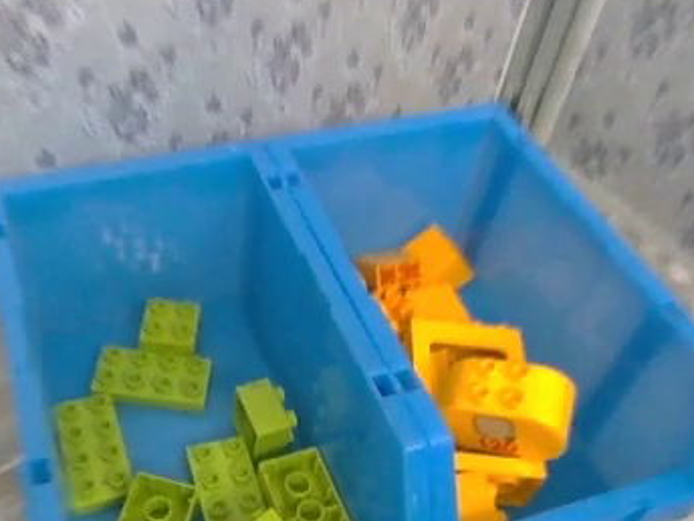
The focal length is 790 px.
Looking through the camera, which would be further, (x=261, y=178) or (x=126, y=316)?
(x=126, y=316)

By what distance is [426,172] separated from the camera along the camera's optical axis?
0.497 meters

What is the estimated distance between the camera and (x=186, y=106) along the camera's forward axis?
0.497 metres

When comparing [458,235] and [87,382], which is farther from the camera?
[458,235]

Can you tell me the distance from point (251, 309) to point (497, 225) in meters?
0.160

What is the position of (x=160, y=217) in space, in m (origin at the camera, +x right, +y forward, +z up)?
(-0.103, 0.429, 0.024)

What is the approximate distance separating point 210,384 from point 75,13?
21.6cm

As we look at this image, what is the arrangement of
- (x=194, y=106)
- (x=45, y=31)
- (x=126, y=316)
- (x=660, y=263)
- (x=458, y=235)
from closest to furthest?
(x=45, y=31) < (x=126, y=316) < (x=194, y=106) < (x=458, y=235) < (x=660, y=263)

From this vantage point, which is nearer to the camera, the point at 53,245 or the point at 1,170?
the point at 53,245

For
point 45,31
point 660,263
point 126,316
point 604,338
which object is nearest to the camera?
point 45,31

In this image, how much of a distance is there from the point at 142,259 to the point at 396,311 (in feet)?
0.511

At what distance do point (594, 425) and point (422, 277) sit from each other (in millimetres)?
135

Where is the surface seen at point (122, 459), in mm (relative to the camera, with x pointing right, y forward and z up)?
(-116, 395, -103)

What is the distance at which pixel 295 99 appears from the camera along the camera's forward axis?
560mm

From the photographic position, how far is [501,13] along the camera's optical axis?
65.5 centimetres

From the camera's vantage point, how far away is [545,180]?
45.4 centimetres

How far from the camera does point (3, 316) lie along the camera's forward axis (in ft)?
1.077

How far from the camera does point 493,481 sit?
409 millimetres

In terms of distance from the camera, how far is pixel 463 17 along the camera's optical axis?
0.625 meters

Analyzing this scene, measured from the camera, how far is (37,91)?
42.0 cm

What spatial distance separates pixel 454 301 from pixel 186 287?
16.6 centimetres

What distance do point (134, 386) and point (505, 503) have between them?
210 millimetres

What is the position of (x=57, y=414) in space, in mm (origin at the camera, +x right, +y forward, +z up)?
(-156, 408, -83)
